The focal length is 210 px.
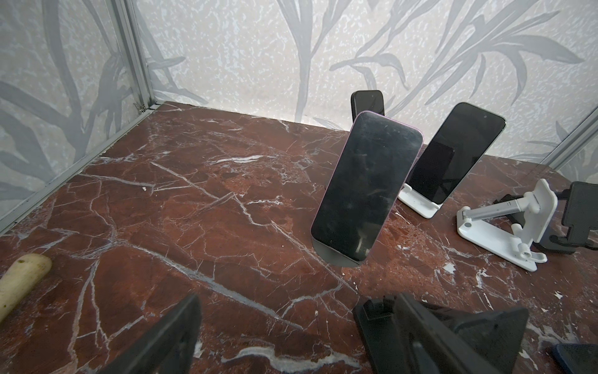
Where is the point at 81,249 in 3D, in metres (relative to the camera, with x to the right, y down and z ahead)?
(-0.237, 0.065, 0.229)

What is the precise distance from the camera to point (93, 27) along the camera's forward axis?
15.17 inches

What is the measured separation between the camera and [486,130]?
1.016 feet

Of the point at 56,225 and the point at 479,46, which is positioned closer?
the point at 56,225

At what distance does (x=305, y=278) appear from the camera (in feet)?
0.821

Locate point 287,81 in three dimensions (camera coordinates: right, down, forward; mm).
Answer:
(-25, -247, 529)

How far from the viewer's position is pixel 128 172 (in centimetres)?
32.2

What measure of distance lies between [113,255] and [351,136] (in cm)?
28.7

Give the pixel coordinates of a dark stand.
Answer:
(336, 257)

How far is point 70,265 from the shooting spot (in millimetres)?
216

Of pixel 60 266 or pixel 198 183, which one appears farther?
pixel 198 183

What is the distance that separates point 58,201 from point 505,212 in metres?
0.619

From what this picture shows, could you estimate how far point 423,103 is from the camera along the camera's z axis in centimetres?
57.0

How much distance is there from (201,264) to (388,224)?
0.278 m

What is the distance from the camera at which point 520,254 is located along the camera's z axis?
1.017 ft

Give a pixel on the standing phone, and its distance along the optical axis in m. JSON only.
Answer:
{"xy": [365, 188], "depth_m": 0.226}

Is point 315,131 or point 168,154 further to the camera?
point 315,131

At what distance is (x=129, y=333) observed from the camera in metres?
0.185

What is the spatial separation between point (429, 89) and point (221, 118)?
535 millimetres
